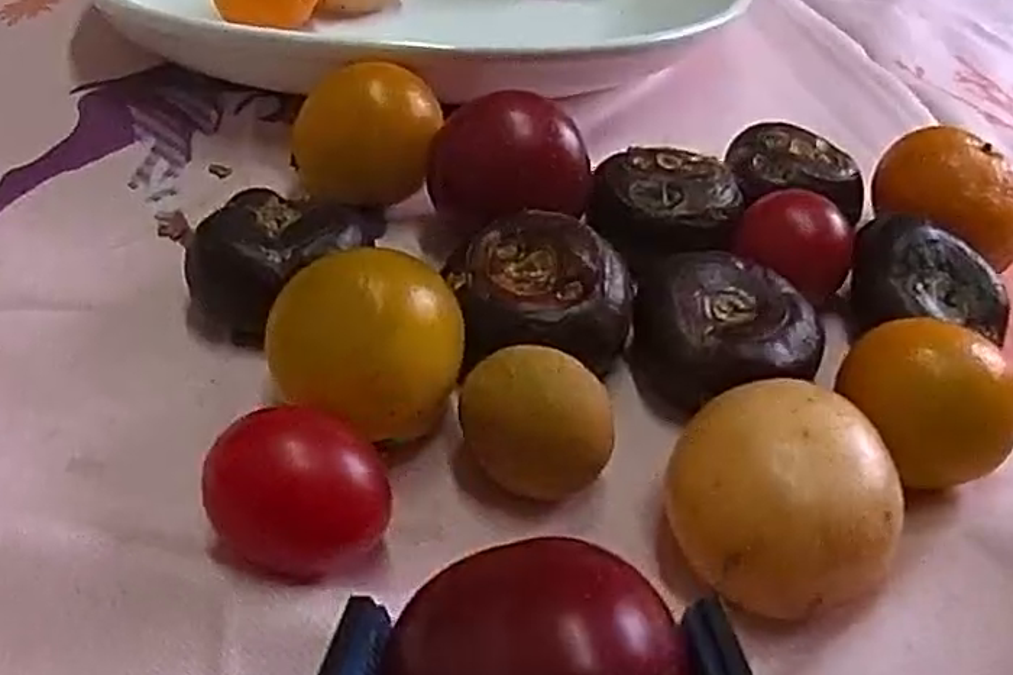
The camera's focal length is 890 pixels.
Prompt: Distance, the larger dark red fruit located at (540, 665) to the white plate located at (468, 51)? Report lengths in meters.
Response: 0.172

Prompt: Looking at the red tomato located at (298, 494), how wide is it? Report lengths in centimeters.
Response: 2.9

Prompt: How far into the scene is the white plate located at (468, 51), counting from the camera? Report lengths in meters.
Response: 0.219

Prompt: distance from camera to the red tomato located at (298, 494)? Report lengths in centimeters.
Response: 13.3

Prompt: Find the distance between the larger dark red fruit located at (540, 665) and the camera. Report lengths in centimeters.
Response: 9.9

